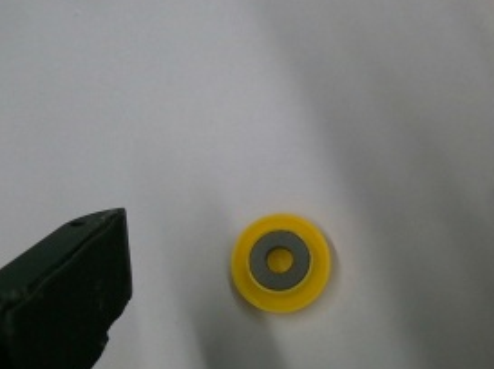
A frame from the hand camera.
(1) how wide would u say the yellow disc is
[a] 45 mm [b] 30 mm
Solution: [b]
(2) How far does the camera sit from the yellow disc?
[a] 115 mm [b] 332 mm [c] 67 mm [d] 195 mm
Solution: [a]
